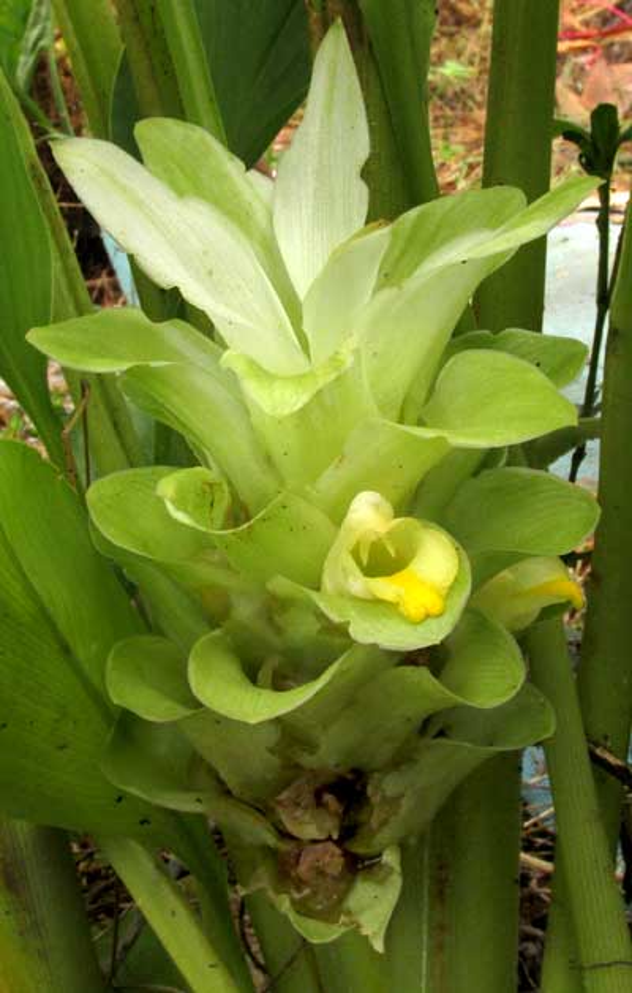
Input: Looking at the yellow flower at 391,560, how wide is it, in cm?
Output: approx. 2.3 centimetres
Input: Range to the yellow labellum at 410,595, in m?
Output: approx. 0.359 metres
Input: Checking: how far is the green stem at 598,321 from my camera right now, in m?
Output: approx. 0.587 metres
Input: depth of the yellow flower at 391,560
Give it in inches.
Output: approx. 15.2 inches
